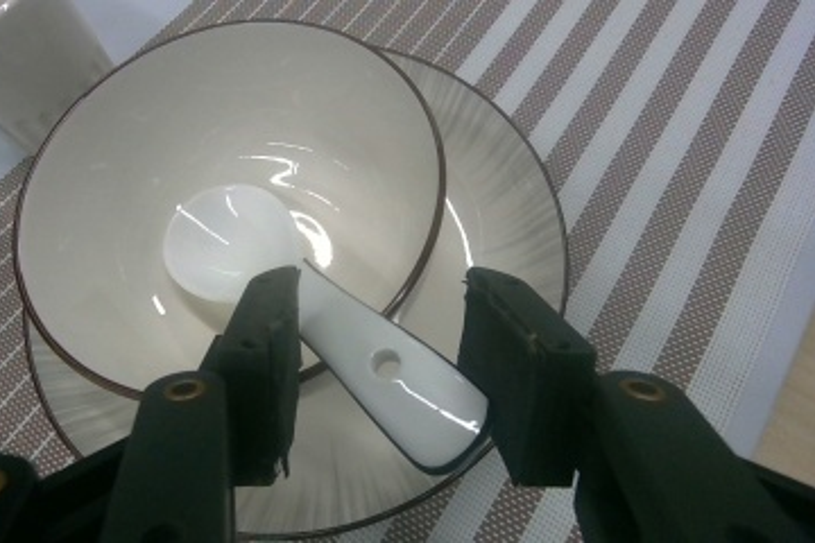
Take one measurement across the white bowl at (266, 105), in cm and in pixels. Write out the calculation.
True size ≈ 11.3 cm
Opposite edges: (17, 266), (431, 119)
Apparent size = √((431 - 17)² + (266 - 119)²) = 439 px
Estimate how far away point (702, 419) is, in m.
0.060
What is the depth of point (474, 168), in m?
0.188
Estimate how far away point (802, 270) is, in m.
0.175
